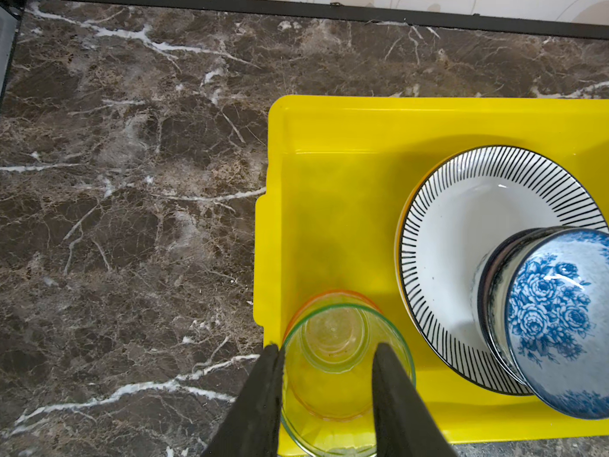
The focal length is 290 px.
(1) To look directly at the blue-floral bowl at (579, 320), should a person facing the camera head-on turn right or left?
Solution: left
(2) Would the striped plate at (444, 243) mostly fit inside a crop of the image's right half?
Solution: yes
